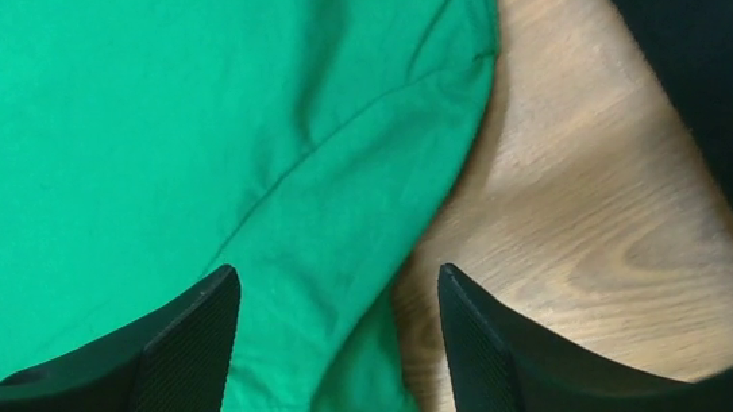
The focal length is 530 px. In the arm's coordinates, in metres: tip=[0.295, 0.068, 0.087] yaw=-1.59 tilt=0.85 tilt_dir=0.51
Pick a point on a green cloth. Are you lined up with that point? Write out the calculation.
Green cloth: pixel (186, 76)
Going straight down, the gripper lands at: (432, 228)
Gap right in the image ≈ -0.124 m
Gap up in the image ≈ 0.065 m
Image right, in the arm's axes = (cos(yaw), sin(yaw)) = (cos(-1.59), sin(-1.59)) = (-0.019, -1.000)
Image up, in the arm's axes = (-sin(yaw), cos(yaw)) = (1.000, -0.019)
Move = gap right × image right + gap up × image up = -0.124 × (-0.019, -1.000) + 0.065 × (1.000, -0.019) = (0.067, 0.123) m
New position = tip + move = (0.295, 0.068) + (0.067, 0.123) = (0.362, 0.191) m
Length of the move = √(0.067² + 0.123²) = 0.140 m
Lined up (within 0.02 m)? 0.140 ≥ 0.02, so no
